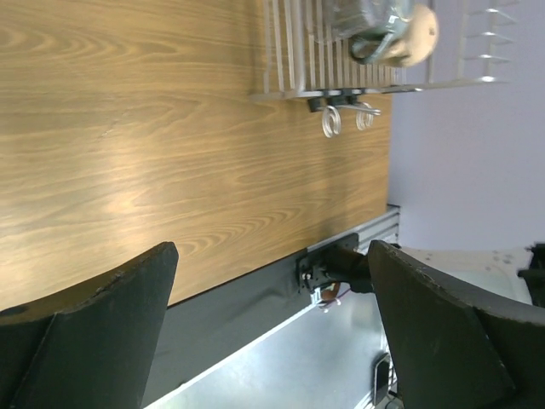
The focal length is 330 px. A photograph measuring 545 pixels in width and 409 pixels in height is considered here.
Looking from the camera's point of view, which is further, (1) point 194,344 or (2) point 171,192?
(1) point 194,344

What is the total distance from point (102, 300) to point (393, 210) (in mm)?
842

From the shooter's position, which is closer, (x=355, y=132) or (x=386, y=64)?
(x=386, y=64)

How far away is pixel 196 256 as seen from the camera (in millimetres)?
443

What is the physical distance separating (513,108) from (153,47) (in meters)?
0.68

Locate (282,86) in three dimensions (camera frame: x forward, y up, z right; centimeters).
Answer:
(44.9, 15.6, 1.1)

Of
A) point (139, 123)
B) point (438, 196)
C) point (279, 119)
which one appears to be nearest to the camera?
point (139, 123)

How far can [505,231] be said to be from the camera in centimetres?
70.8

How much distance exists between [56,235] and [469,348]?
1.173 feet

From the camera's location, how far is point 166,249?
0.14 metres

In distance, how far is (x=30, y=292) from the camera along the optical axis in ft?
1.03

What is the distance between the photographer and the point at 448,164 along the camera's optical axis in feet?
2.51

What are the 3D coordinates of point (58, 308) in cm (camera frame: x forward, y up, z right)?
(7.4, -2.4, -4.8)

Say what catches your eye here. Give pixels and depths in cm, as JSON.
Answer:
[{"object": "black strip", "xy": [221, 315], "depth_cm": 48.5}]

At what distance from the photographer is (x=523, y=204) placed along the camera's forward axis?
0.68m

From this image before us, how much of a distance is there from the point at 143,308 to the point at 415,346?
0.09 metres

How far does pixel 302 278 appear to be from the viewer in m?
0.60

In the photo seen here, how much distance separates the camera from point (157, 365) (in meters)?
0.42
